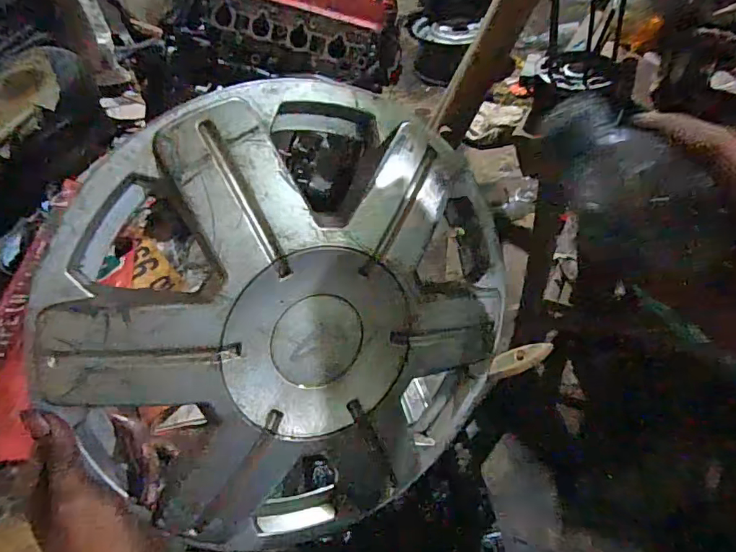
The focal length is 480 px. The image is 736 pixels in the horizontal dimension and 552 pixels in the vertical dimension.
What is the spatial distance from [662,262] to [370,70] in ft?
2.327

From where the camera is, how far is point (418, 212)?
0.367 m

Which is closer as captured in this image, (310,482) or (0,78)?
(310,482)

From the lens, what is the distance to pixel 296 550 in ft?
1.327

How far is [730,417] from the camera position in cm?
63.2

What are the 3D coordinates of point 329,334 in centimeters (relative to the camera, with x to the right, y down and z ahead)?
(-3.0, 4.4, 36.3)

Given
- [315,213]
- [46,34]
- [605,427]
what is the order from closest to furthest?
[315,213], [605,427], [46,34]

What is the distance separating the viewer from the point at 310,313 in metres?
0.352

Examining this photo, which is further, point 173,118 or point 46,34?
point 46,34

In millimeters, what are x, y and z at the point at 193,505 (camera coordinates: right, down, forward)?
(-130, 170, 358)

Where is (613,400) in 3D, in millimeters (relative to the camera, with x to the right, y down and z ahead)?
(391, 198, 790)

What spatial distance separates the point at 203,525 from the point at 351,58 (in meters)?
0.985

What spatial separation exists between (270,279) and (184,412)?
0.428 feet

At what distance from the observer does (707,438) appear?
659mm

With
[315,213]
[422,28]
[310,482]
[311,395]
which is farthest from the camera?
[422,28]

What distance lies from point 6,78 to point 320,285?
4.474 feet

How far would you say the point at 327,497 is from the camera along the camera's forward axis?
0.425m

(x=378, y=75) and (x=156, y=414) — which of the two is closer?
(x=156, y=414)

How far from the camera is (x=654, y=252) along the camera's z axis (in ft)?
2.297

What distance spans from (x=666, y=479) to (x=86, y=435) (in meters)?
0.757

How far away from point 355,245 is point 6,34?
5.233 ft

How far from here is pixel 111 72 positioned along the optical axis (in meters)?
1.541

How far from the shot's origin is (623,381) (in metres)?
0.773
